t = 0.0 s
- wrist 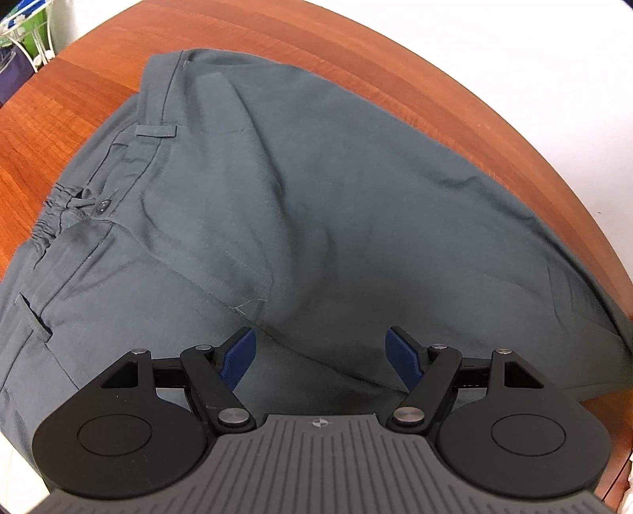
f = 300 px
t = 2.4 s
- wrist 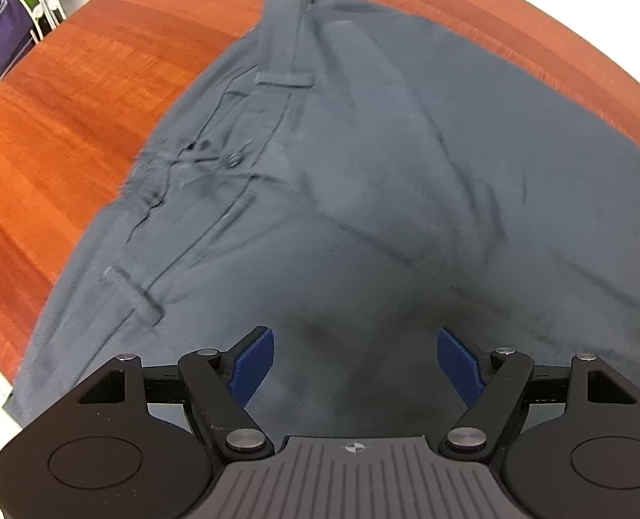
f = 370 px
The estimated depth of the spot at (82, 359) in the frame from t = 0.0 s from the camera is 6 inches.
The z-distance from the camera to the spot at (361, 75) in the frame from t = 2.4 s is 10 inches.
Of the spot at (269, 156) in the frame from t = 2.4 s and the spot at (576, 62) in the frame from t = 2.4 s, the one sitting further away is the spot at (576, 62) in the frame from t = 2.4 s.
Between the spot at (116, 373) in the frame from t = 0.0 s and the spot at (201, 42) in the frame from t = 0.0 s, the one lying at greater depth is the spot at (201, 42) in the frame from t = 0.0 s.
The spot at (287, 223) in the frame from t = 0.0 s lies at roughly 8 inches from the camera.
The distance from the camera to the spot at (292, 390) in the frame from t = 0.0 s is 7 inches.
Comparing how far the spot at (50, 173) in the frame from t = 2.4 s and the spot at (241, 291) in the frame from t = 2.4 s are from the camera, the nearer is the spot at (241, 291) in the frame from t = 2.4 s.
